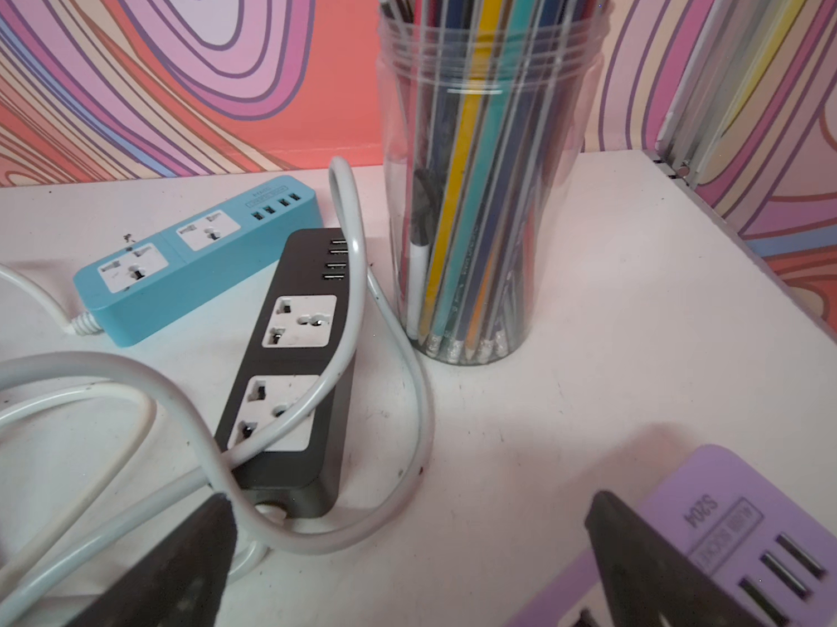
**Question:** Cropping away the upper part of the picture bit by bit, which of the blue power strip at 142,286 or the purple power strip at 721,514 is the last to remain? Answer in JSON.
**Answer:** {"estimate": "the purple power strip"}

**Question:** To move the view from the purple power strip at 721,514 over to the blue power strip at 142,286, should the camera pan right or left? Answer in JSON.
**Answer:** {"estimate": "left"}

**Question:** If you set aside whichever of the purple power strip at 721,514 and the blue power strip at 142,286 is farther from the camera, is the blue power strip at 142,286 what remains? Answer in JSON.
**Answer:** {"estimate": "no"}

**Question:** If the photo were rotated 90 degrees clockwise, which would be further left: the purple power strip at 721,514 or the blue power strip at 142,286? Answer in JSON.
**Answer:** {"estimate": "the purple power strip"}

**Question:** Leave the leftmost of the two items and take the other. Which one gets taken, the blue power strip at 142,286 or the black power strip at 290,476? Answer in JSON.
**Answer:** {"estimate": "the black power strip"}

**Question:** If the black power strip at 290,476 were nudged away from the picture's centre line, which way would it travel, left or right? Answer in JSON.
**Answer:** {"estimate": "left"}

